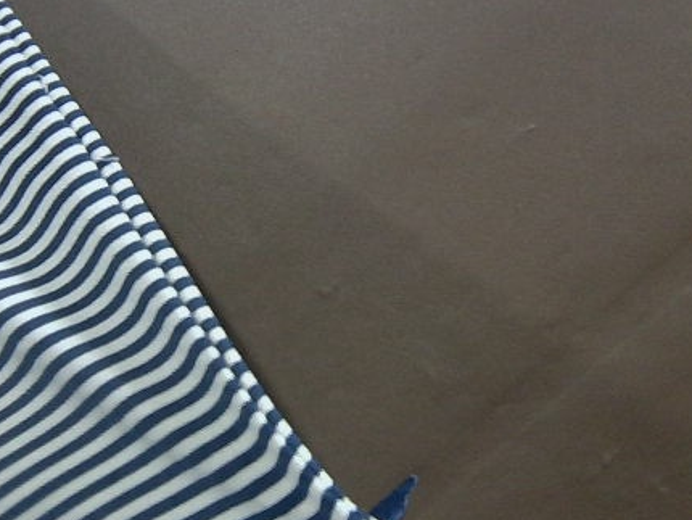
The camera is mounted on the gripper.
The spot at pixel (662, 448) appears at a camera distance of twenty centimetres.
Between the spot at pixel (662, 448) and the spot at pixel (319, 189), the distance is twelve centimetres.
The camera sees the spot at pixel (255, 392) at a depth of eighteen centimetres.
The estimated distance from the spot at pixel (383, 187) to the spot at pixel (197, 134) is six centimetres.
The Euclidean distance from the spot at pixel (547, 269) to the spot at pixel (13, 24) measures seventeen centimetres.
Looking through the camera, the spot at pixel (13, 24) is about twenty-two centimetres away.
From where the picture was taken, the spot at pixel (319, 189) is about twenty-two centimetres away.
